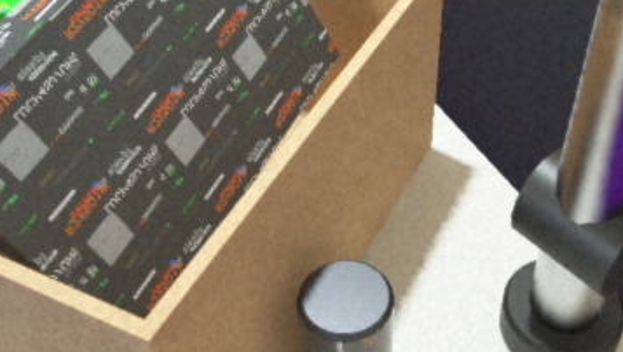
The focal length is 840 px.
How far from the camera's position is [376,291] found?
1.894ft

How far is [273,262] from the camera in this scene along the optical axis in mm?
563

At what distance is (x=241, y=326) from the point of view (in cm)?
55.2

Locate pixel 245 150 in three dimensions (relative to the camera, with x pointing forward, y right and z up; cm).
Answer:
(64.1, -4.8, 1.9)

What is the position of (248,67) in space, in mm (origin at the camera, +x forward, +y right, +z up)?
(636, -46, 82)

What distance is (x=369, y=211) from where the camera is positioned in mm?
720

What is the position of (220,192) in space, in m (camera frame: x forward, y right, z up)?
(0.627, -0.065, -0.012)

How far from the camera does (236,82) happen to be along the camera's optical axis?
2.062 ft

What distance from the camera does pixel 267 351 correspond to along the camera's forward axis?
610mm

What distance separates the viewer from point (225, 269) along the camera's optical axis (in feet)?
1.645

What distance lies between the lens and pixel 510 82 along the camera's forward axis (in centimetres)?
123.8

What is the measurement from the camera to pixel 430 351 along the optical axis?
0.685 meters
